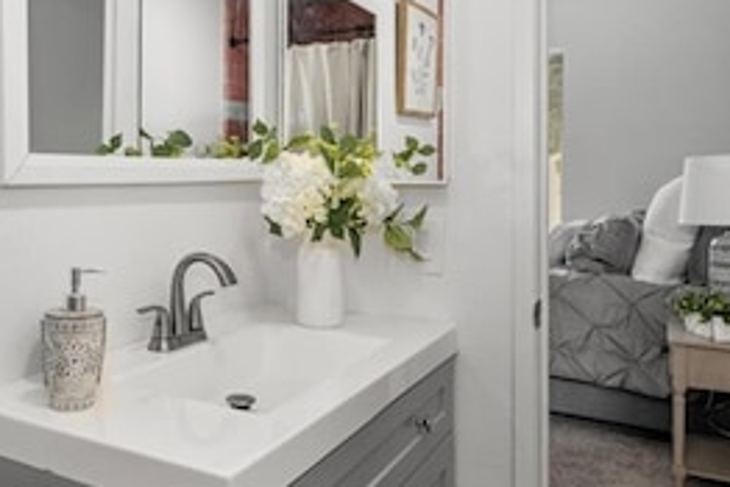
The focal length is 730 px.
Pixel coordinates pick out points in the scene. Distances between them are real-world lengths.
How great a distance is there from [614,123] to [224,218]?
4.10 meters

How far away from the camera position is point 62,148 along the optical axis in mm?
1235

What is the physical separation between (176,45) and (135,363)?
71 cm

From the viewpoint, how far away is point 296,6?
1882 millimetres

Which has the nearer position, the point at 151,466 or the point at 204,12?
the point at 151,466

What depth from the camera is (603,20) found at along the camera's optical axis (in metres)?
5.29

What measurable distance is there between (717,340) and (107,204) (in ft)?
7.89

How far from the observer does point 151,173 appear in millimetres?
1465

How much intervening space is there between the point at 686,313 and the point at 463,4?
74.2 inches

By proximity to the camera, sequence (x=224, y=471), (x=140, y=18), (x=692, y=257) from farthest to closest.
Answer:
1. (x=692, y=257)
2. (x=140, y=18)
3. (x=224, y=471)

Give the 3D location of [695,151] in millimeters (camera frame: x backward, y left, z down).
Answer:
(-5053, -1968, -599)

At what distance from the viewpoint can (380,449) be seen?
1.37 meters

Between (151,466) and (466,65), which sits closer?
(151,466)

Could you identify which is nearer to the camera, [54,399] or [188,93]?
[54,399]

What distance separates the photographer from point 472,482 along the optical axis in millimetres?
1828

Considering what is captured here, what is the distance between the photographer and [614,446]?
3.59 metres

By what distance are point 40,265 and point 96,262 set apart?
5.6 inches

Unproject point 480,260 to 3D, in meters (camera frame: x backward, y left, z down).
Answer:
(-1.79, -0.24, 0.03)

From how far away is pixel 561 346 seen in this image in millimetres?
3691

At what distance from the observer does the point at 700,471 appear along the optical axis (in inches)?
121

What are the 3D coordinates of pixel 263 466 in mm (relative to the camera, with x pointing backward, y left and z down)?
(-941, 138, 280)

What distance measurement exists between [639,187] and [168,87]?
4.26 metres

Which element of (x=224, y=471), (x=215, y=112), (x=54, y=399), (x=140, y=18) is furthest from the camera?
(x=215, y=112)
